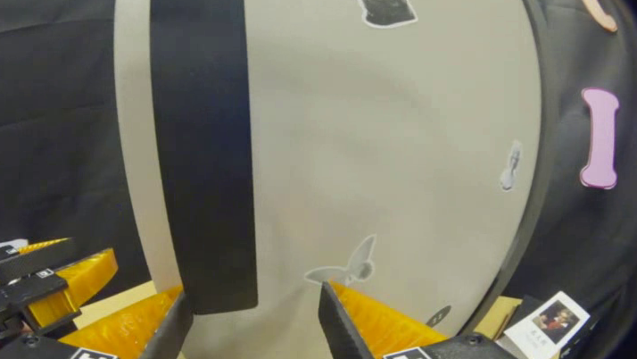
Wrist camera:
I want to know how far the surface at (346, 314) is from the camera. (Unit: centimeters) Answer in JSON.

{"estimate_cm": 11.6}

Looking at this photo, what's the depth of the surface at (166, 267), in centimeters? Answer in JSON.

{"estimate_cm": 12.4}

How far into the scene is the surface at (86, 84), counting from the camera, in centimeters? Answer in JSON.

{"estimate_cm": 48.4}

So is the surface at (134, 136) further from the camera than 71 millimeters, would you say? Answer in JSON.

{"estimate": true}

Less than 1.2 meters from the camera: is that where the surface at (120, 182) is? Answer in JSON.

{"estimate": true}

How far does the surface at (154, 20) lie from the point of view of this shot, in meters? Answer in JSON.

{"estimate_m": 0.084}

